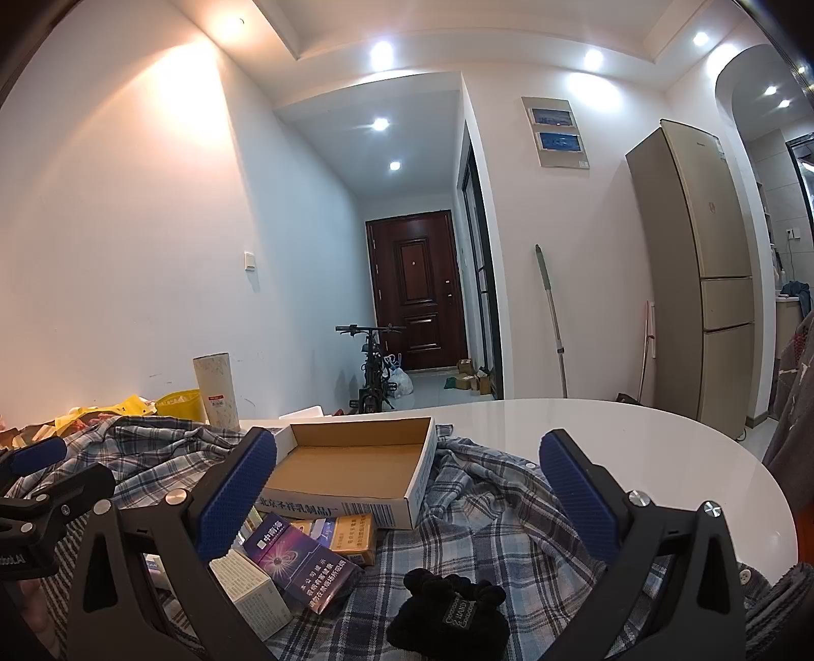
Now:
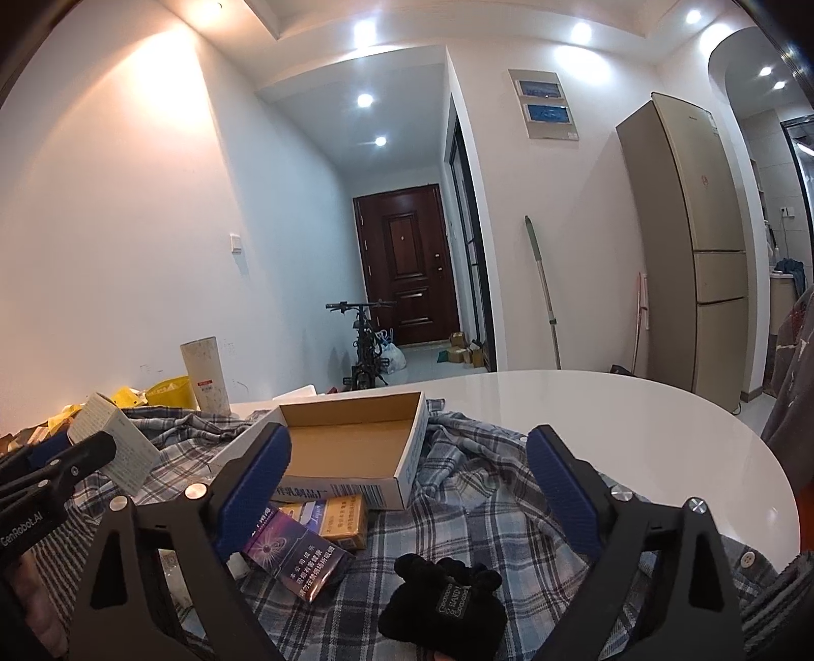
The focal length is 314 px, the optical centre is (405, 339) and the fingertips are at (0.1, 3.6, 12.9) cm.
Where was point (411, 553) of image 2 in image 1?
[421, 568]
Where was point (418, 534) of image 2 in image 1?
[425, 553]
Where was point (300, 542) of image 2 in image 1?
[312, 556]
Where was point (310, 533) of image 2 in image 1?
[321, 547]
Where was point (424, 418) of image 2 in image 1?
[433, 443]
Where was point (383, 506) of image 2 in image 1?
[392, 525]
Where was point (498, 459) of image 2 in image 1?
[504, 483]
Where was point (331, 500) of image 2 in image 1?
[342, 517]
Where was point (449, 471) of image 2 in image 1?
[457, 493]
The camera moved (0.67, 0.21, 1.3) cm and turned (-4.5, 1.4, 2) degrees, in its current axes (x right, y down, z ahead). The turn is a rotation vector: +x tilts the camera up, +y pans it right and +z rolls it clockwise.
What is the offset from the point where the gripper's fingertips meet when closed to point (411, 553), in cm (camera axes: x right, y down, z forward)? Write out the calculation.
Same point in image 1: (421, 568)
Lens distortion: too large to triangulate
Depth ~ 15.4 cm
Right of the camera ~ 0.4 cm
Down from the camera ~ 12.7 cm
From the fingertips = (right, down, depth) - fingertips = (0.4, 12.7, 15.4) - (0.1, 3.6, 12.9) = (0.3, 9.1, 2.5) cm
Between the fingers? no
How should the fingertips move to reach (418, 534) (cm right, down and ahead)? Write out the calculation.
Same point in image 1: (425, 553)
Lens distortion: too large to triangulate
Depth ~ 21.8 cm
Right of the camera ~ 1.0 cm
Down from the camera ~ 15.8 cm
From the fingertips = (right, down, depth) - fingertips = (1.0, 15.8, 21.8) - (0.1, 3.6, 12.9) = (0.9, 12.2, 8.9) cm
Between the fingers? no
